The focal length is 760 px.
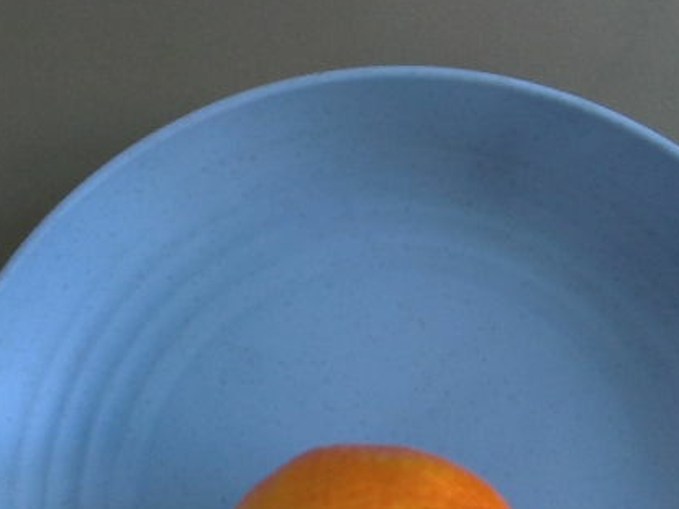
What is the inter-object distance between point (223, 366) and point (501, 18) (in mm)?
118

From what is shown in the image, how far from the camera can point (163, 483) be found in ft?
0.66

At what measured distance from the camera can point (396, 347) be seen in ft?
0.65

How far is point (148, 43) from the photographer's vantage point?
0.683ft

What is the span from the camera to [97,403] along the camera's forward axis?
0.20 metres

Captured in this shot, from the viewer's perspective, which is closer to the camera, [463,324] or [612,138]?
[612,138]

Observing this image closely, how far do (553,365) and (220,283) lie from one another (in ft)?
0.29

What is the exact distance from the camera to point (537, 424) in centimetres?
19.7

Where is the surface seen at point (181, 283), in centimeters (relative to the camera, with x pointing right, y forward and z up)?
(-4.1, 19.7, -0.8)

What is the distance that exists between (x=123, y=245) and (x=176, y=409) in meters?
0.05

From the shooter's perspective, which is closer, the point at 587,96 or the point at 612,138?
the point at 612,138

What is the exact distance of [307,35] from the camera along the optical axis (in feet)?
0.68

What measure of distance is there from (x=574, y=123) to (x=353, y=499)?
0.328 ft

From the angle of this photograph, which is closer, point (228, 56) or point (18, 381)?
point (18, 381)

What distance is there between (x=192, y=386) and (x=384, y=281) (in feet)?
0.19

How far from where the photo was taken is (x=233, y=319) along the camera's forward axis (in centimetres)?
20.2

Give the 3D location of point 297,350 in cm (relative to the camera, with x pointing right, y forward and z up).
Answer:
(-1.1, 20.0, -2.5)

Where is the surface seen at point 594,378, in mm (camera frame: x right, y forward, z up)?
(65, 197, -32)

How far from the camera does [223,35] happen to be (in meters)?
0.21

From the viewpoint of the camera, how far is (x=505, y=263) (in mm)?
198

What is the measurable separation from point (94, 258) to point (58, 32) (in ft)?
0.23
